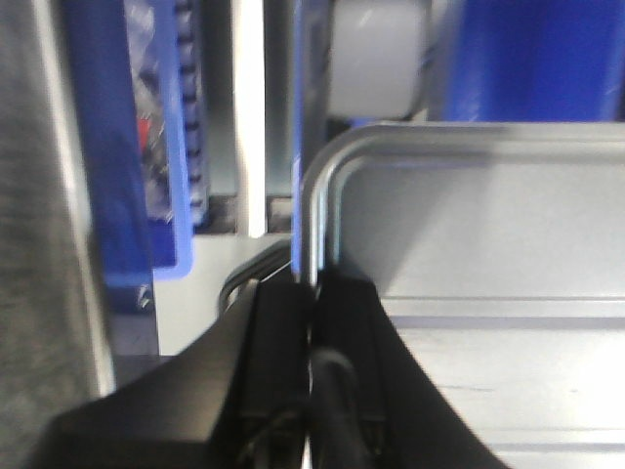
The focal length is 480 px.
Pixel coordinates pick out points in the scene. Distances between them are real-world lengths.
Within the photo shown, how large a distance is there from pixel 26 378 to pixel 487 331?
11.2 centimetres

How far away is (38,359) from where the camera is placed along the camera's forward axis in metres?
0.113

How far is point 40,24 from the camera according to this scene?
0.306 feet

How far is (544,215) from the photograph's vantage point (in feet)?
0.380

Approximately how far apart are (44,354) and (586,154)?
0.433 feet

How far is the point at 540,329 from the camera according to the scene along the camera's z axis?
124mm

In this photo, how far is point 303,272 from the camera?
0.114 m

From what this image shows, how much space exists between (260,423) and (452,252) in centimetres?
6.6

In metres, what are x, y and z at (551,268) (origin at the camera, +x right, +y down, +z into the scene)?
(0.061, 0.014, 0.120)

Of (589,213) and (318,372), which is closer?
(318,372)

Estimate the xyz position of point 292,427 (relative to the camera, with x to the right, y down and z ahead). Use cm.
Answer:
(-0.1, 3.4, 7.6)

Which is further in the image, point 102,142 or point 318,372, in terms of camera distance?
point 102,142

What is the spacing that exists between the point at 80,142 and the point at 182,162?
48.3cm

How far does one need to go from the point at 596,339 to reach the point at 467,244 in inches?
1.76

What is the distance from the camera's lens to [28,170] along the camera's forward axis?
0.096 metres

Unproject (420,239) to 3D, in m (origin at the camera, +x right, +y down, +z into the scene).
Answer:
(0.029, 0.007, 0.117)

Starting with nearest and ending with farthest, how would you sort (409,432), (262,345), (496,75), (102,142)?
1. (409,432)
2. (262,345)
3. (102,142)
4. (496,75)

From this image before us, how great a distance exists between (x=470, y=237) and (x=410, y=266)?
16 mm

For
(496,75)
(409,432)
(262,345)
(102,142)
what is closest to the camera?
(409,432)

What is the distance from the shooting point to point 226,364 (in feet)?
0.252

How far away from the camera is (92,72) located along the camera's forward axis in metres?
0.107

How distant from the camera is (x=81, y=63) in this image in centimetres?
10.2

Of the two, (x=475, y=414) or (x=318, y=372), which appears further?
(x=475, y=414)
